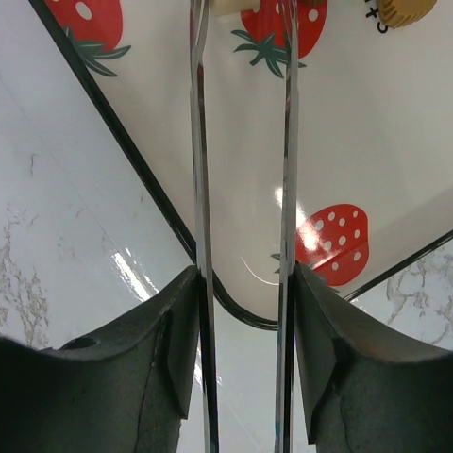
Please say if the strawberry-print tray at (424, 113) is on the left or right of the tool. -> right
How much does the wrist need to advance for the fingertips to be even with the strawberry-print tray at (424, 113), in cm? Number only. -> 11.1
